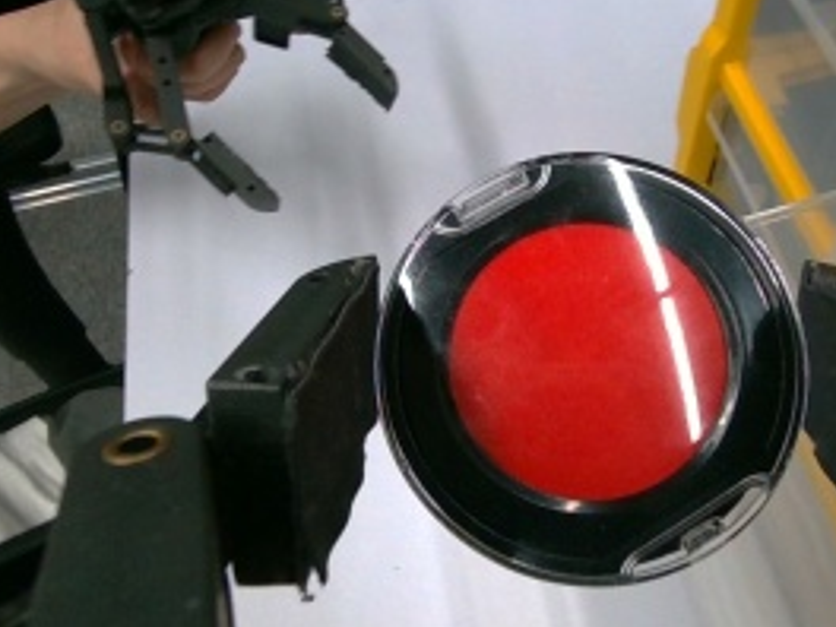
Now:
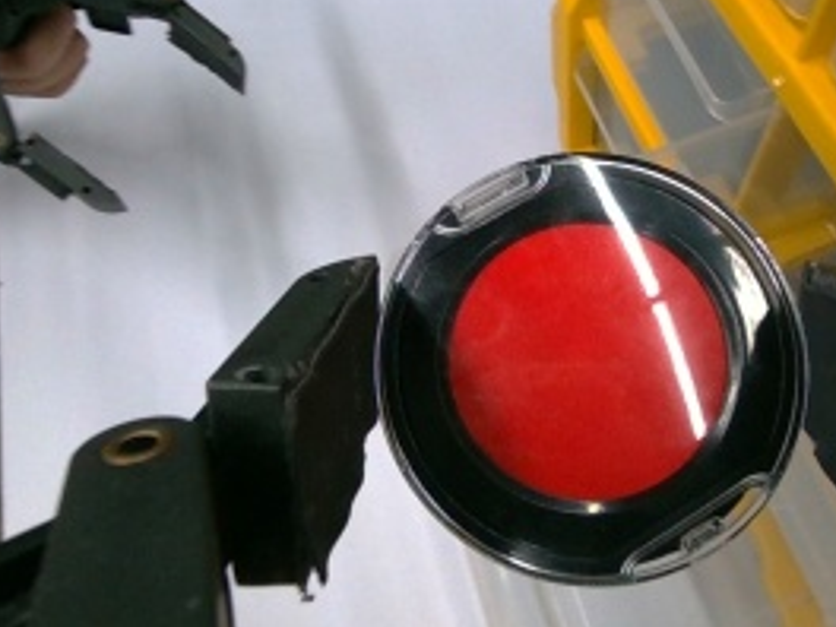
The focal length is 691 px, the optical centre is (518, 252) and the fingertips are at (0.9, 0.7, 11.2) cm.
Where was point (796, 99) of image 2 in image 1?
out of view
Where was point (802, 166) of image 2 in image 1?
out of view
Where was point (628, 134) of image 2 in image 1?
[764, 175]
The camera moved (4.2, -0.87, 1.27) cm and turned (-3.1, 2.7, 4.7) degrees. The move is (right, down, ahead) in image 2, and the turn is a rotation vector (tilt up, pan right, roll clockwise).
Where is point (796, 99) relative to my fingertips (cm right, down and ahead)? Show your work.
In image 1: out of view, so can't triangulate
Depth by eye ≈ 16.3 cm
Right of the camera = (x - centre x) * depth / focal length = (796 - 518) * 16.3 / 691 = 6.6 cm
Down from the camera = (y - centre y) * depth / focal length = (99 - 252) * 16.3 / 691 = -3.6 cm
From the fingertips = (right, down, depth) - fingertips = (6.6, -3.6, 16.3) - (0.9, 0.7, 11.2) = (5.7, -4.3, 5.1) cm
Between the fingers? no
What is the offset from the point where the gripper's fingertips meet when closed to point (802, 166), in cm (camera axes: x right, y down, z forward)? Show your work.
In image 1: out of view, so can't triangulate
Depth by eye ≈ 20.5 cm
Right of the camera = (x - centre x) * depth / focal length = (802 - 518) * 20.5 / 691 = 8.4 cm
Down from the camera = (y - centre y) * depth / focal length = (166 - 252) * 20.5 / 691 = -2.6 cm
From the fingertips = (right, down, depth) - fingertips = (8.4, -2.6, 20.5) - (0.9, 0.7, 11.2) = (7.5, -3.3, 9.3) cm
Between the fingers? no
